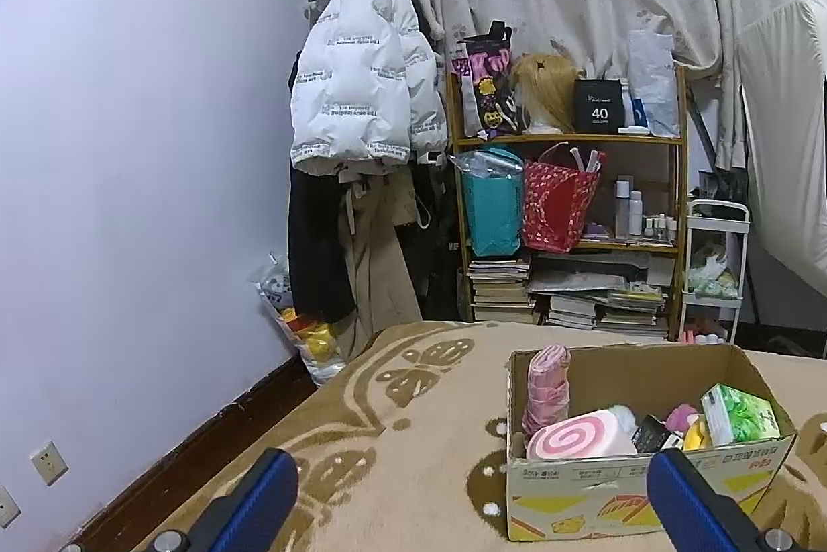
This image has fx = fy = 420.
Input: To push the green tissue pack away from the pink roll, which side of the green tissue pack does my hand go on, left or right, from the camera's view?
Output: left
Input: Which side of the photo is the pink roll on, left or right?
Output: right
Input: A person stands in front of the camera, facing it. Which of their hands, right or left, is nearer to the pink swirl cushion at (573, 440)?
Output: left
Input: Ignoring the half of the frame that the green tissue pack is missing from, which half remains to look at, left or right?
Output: right
